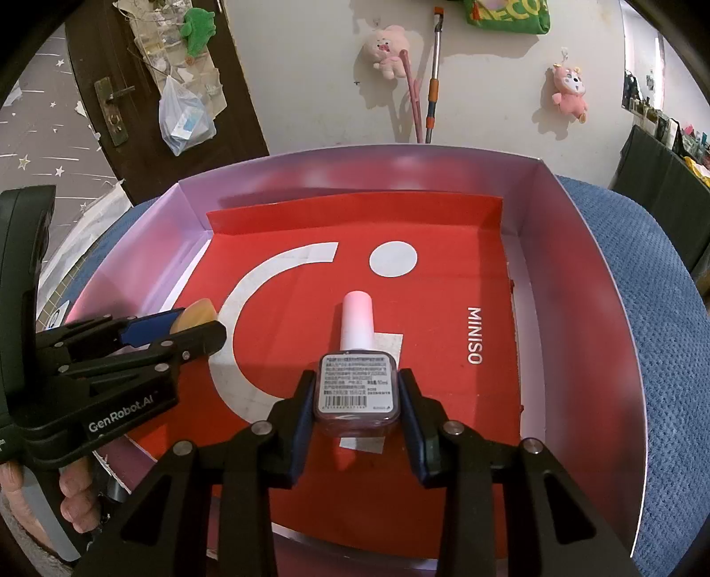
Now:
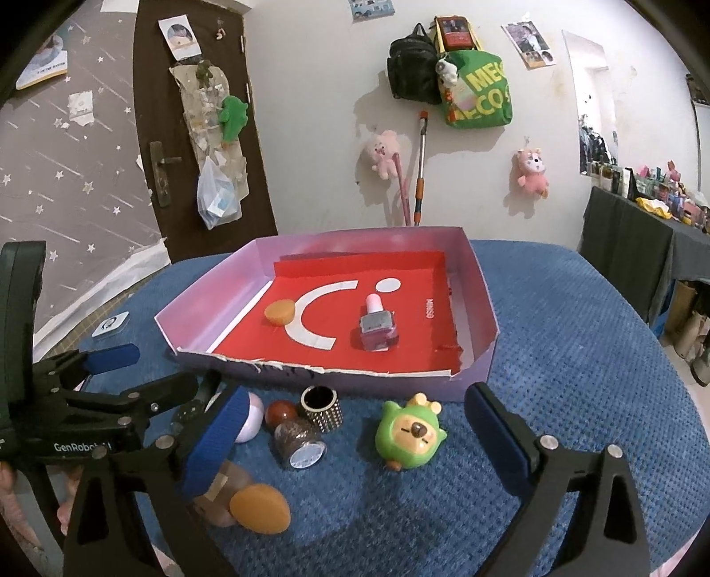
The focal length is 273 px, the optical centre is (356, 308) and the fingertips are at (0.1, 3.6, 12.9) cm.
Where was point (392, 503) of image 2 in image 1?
out of view
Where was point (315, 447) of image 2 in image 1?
out of view
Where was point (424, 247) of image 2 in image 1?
[463, 187]
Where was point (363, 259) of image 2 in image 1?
[351, 202]
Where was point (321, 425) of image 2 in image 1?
out of view
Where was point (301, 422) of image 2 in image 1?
out of view
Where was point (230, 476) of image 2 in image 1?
out of view
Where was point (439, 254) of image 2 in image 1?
[493, 203]
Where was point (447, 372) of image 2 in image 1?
out of view
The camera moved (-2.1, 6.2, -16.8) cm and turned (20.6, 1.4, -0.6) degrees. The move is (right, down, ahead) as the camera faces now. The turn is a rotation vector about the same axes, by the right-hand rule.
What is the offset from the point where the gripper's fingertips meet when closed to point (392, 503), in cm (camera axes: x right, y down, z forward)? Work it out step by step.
In image 1: out of view, so can't triangulate
Depth by eye ≈ 13.4 cm
Right of the camera ≈ 2.2 cm
Down from the camera ≈ 11.8 cm
From the fingertips = (right, down, depth) − fingertips = (2.2, 11.8, 13.4) − (0.1, 3.6, 12.9) = (2.1, 8.2, 0.5) cm
Between the fingers? no
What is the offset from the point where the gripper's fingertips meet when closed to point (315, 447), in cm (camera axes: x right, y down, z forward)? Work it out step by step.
In image 1: out of view, so can't triangulate
Depth by eye ≈ 15.9 cm
Right of the camera ≈ -2.6 cm
Down from the camera ≈ 9.0 cm
From the fingertips = (right, down, depth) − fingertips = (-2.6, 9.0, 15.9) − (0.1, 3.6, 12.9) = (-2.7, 5.4, 3.0) cm
Between the fingers? no
